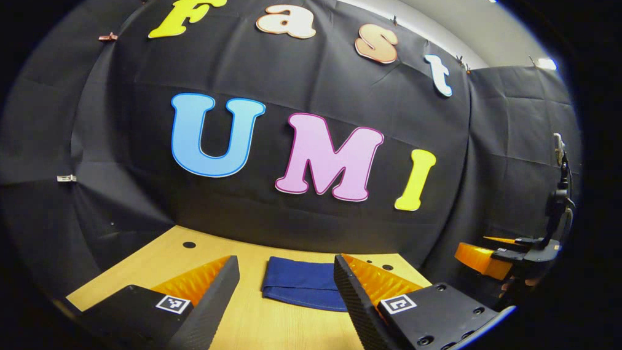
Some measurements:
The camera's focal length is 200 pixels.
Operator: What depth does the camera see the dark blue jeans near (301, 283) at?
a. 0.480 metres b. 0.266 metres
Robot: a
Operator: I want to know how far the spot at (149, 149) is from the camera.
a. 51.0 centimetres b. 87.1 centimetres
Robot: a
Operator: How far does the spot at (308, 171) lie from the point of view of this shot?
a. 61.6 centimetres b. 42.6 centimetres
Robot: a
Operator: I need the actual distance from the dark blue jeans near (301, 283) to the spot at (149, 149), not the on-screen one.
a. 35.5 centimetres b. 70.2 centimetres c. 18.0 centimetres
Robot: b
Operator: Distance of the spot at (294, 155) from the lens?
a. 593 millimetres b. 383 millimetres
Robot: a
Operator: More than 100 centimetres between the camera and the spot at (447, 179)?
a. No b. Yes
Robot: a
